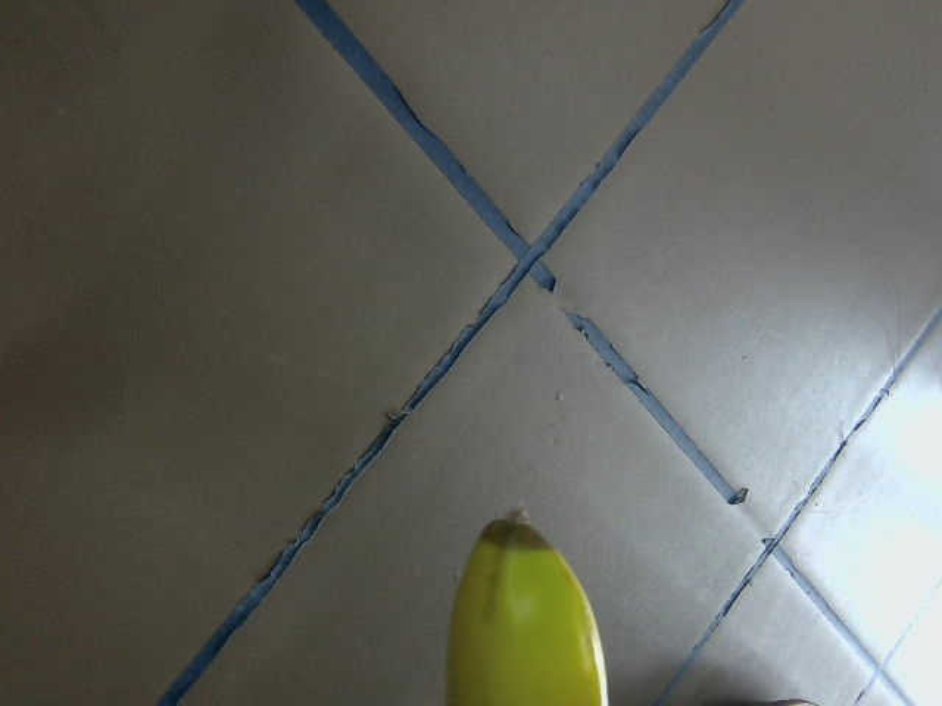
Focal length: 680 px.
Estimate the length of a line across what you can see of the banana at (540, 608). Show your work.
Actual size ~ 3.2 cm
Edges: (454, 608), (590, 608)
Size in the image = 590 - 454 = 136 px
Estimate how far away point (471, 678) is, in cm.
14.5
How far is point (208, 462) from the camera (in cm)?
31.0
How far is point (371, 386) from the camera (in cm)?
34.1
